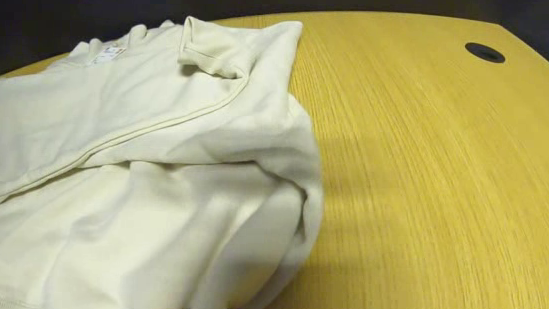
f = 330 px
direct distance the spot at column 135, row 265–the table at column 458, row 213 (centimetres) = 20.2
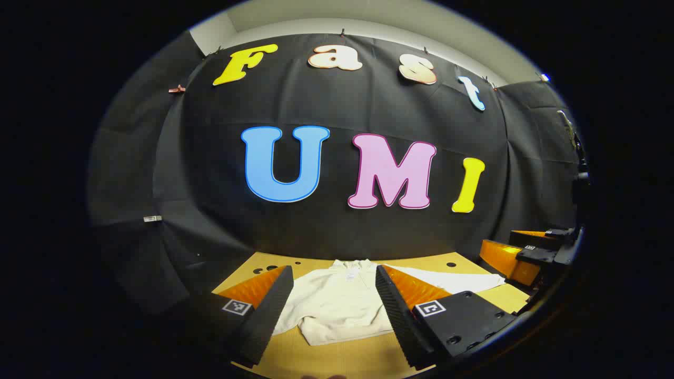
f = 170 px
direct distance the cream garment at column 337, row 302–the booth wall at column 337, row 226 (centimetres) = 34.2
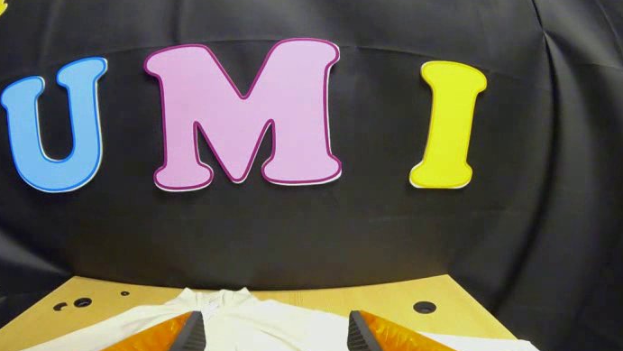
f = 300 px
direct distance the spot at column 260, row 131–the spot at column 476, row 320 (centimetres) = 59.8
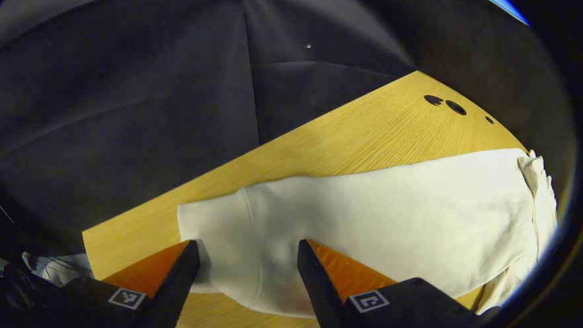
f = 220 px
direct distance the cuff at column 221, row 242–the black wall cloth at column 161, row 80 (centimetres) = 48.5
